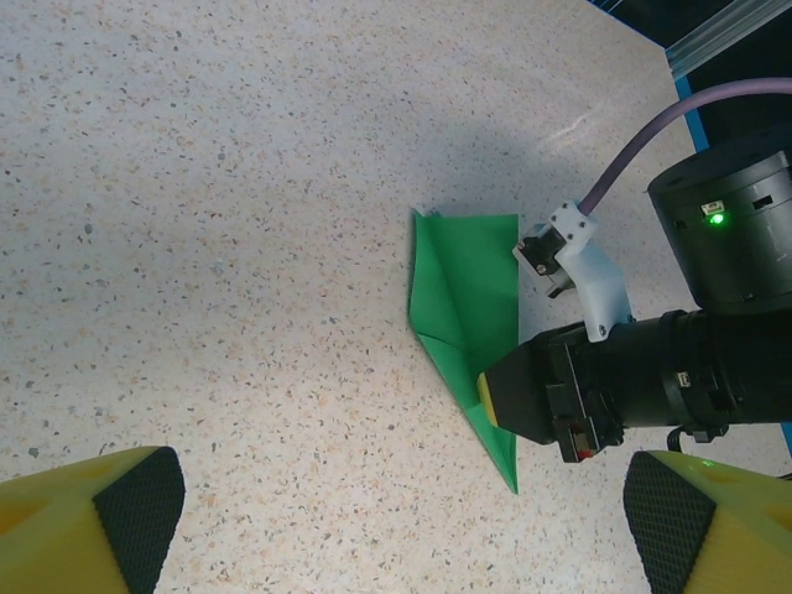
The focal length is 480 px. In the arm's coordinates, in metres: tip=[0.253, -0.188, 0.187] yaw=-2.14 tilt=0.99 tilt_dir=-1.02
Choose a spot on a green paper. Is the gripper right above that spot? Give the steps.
Green paper: at (463, 300)
Spot straight below the gripper: (201, 477)
Error right in the image ~ 0.157 m
Error up in the image ~ 0.122 m
Image right, in the arm's axes = (cos(yaw), sin(yaw)) = (cos(-2.14), sin(-2.14)) = (-0.539, -0.842)
Image up, in the arm's axes = (-sin(yaw), cos(yaw)) = (0.842, -0.539)
Move = error right * image right + error up * image up = 0.157 * (-0.539, -0.842) + 0.122 * (0.842, -0.539) = (0.018, -0.198) m
Target = tip + move = (0.253, -0.188) + (0.018, -0.198) = (0.271, -0.386) m
Distance to move = sqrt(0.018**2 + (-0.198)**2) = 0.199 m
Lined up (within 0.02 m)? 0.199 >= 0.02, so no
